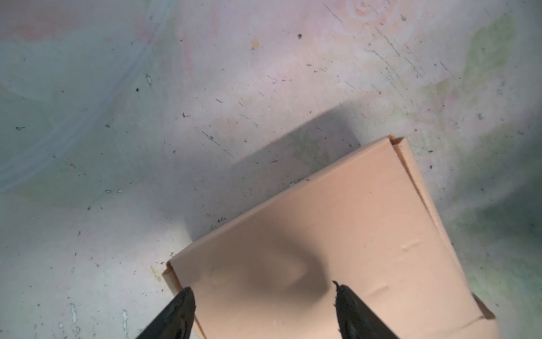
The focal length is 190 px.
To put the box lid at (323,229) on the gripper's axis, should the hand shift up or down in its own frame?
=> Up.
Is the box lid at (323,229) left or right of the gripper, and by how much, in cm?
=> Right: 3.0 centimeters.
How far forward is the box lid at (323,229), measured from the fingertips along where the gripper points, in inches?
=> 0.6 inches.
